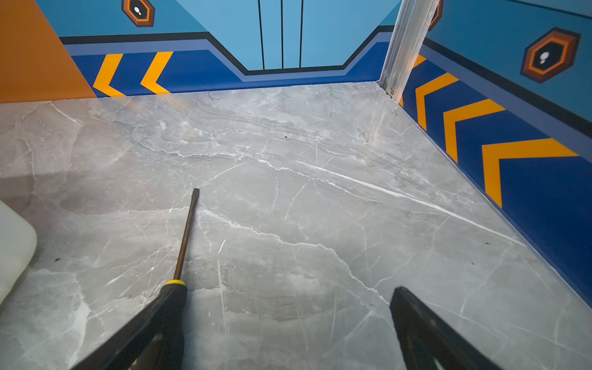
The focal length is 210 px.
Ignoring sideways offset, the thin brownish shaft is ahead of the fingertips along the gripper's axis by 14 centimeters.
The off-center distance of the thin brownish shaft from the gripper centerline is 11 centimeters left.
